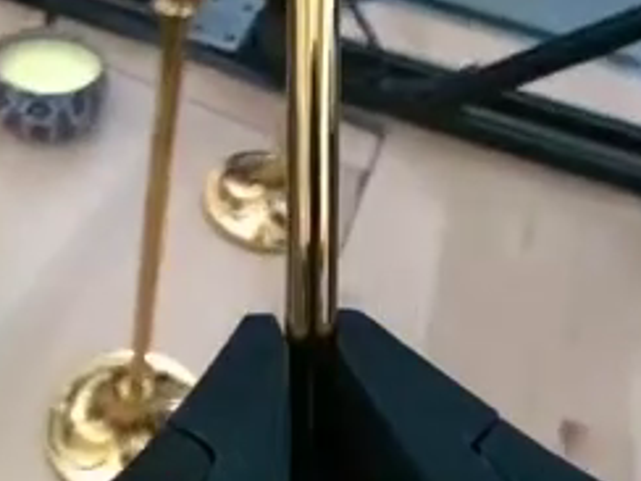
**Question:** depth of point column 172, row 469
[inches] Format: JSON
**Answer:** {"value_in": 3}

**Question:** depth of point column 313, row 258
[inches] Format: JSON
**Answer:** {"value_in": 4}

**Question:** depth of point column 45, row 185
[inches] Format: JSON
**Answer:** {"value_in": 16}

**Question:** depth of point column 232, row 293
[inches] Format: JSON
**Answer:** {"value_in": 15}

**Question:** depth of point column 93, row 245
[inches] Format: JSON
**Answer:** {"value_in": 15}

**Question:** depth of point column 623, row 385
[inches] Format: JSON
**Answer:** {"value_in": 24}

